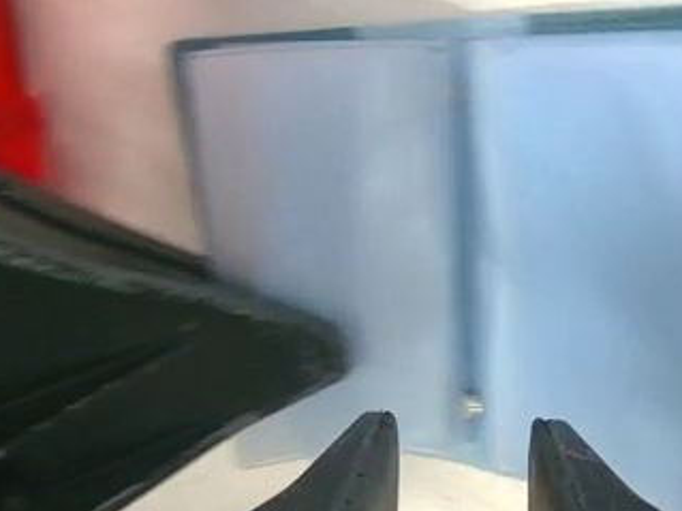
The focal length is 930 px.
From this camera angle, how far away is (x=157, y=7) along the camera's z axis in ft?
0.834

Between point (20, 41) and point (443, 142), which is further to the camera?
point (20, 41)

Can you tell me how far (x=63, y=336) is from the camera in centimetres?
18.0

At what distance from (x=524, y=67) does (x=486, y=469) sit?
0.092 m

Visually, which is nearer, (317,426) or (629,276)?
(629,276)

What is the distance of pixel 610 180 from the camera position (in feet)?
0.587

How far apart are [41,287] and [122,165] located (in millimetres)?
108

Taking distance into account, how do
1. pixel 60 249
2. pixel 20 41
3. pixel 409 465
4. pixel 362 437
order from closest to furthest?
pixel 362 437 < pixel 60 249 < pixel 409 465 < pixel 20 41

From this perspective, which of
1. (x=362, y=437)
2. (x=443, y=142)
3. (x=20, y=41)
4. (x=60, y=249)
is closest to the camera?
(x=362, y=437)

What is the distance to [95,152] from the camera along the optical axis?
0.285m

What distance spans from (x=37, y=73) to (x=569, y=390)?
18.7 centimetres

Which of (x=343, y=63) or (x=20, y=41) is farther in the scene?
(x=20, y=41)

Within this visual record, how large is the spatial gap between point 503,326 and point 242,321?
0.056m

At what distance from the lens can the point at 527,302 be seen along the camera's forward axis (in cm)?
19.7

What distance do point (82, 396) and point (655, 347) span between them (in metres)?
0.113

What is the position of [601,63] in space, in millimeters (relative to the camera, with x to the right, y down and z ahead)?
(51, -37, 177)

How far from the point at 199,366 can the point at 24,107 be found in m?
0.129

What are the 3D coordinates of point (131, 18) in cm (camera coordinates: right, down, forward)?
(-5.4, -6.2, 26.1)

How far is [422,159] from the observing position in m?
0.205

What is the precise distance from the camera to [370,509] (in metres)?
0.106

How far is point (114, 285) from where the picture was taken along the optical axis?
181 mm

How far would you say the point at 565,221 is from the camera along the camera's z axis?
18.7 cm

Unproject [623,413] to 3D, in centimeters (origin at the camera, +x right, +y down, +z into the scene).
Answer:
(5.9, 3.3, 18.7)
